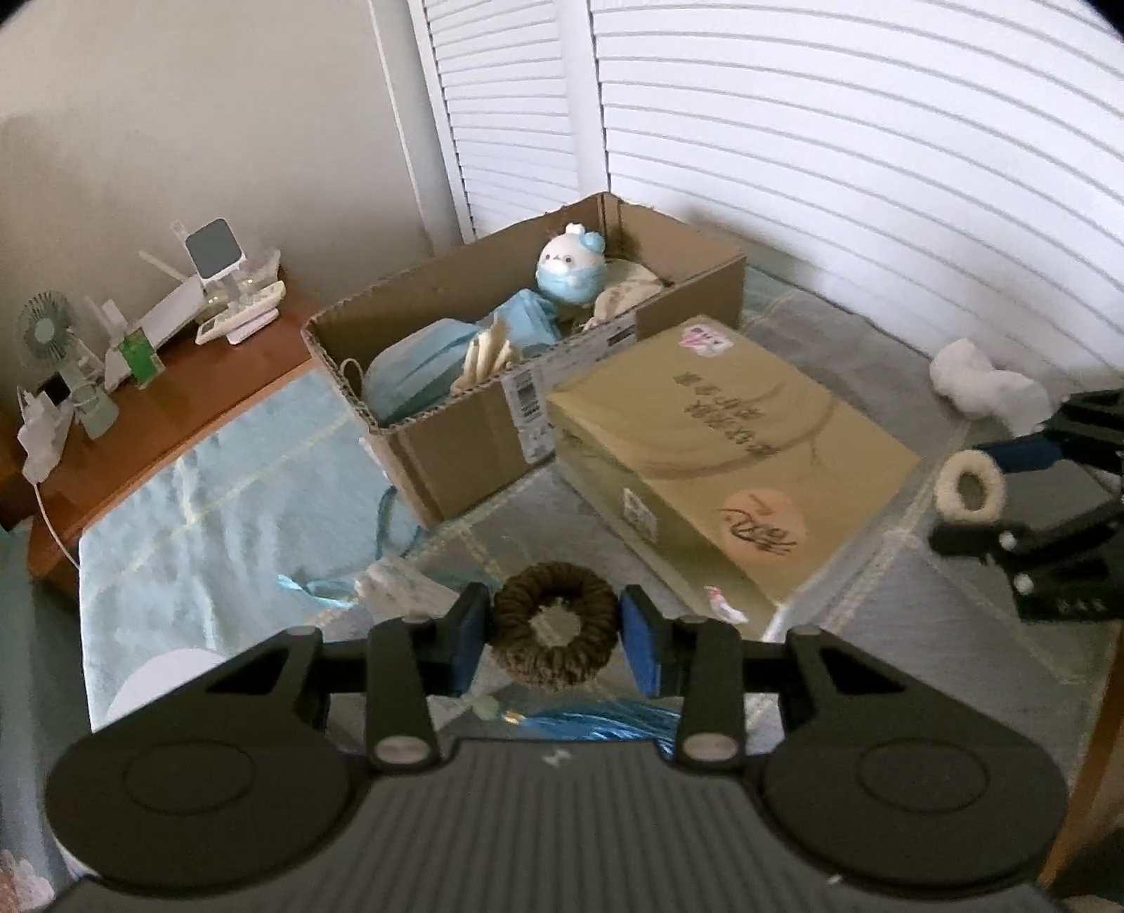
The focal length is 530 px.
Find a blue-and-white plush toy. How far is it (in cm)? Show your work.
Position in the image: (571, 261)
Edge pixels: (537, 264), (605, 264)
Apparent size = 605 − 537 = 68 px
True size ≈ 4.3 cm
Depth = focal length × true size / apparent size = 530 × 4.3 / 68 = 33.5 cm
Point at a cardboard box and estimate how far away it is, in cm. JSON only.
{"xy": [723, 464], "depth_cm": 17.8}
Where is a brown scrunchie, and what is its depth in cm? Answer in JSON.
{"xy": [544, 667], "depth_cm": 12.9}
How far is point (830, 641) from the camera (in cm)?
8.5
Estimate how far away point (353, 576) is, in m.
0.240
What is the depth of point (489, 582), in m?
0.229
